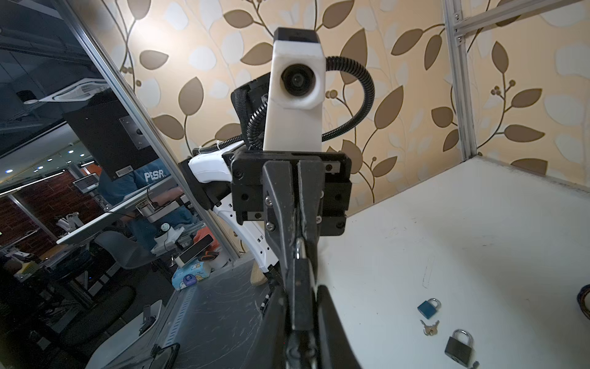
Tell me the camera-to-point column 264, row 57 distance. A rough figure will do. 65 cm
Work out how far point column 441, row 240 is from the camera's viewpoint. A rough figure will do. 54 cm
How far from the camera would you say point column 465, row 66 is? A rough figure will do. 70 cm
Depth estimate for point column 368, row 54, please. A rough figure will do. 68 cm
